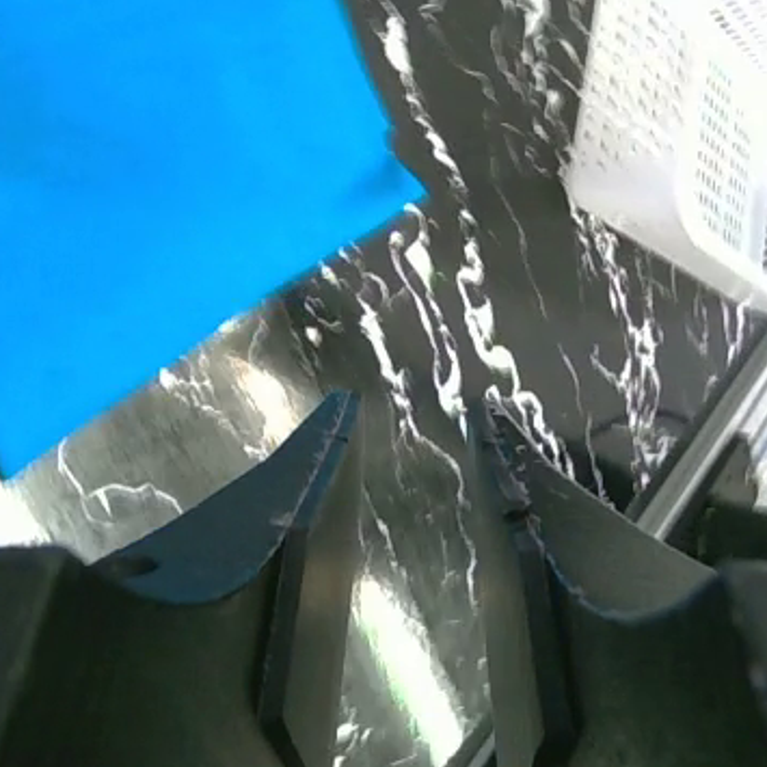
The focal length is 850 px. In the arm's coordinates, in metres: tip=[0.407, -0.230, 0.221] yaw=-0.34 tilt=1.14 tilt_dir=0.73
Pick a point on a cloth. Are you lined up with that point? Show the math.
Cloth: at (48, 81)
Going straight down, the gripper lands at: (25, 382)
Offset right in the picture ≈ 0.003 m
Offset up in the picture ≈ 0.100 m
Picture right, in the arm's axes = (cos(yaw), sin(yaw)) = (cos(-0.34), sin(-0.34)) = (0.943, -0.333)
Picture up, in the arm's axes = (-sin(yaw), cos(yaw)) = (0.333, 0.943)
Move = offset right * picture right + offset up * picture up = 0.003 * (0.943, -0.333) + 0.100 * (0.333, 0.943) = (0.036, 0.093) m
New position = tip + move = (0.407, -0.230) + (0.036, 0.093) = (0.443, -0.137) m
Length of the move = sqrt(0.036^2 + 0.093^2) = 0.100 m
Lined up (within 0.02 m)? 0.100 >= 0.02, so no
